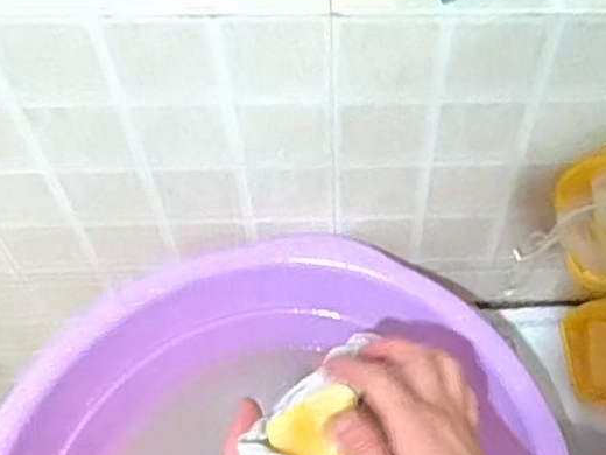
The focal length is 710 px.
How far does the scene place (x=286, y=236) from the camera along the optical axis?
65.2cm

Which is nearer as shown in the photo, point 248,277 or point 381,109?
point 381,109

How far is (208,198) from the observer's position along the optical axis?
23.91 inches

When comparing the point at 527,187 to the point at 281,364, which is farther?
the point at 281,364

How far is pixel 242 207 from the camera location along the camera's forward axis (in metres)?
0.618

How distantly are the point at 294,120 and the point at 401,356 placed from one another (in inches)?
7.41

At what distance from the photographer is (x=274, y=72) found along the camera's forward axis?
0.491 meters

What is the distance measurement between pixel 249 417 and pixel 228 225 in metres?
0.198

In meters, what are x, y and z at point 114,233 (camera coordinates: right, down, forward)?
(-0.162, 0.004, 0.651)

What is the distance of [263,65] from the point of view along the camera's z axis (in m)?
0.484

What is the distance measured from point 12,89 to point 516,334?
52.3 centimetres

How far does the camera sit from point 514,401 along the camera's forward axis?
1.819 ft

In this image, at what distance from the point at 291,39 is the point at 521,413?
0.332m

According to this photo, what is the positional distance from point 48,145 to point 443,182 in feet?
1.016

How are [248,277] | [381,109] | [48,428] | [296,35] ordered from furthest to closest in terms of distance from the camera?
[248,277]
[48,428]
[381,109]
[296,35]

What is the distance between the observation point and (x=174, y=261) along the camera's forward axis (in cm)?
67.7

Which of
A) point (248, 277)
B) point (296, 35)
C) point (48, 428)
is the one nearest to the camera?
point (296, 35)

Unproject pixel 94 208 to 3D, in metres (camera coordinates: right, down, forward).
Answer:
(-0.172, -0.017, 0.622)

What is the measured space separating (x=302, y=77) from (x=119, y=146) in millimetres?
156

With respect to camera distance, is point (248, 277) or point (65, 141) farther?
point (248, 277)

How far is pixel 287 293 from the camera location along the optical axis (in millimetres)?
658

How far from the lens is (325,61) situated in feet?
1.573

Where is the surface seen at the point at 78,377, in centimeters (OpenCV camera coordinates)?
(-17.2, 11.5, 59.3)
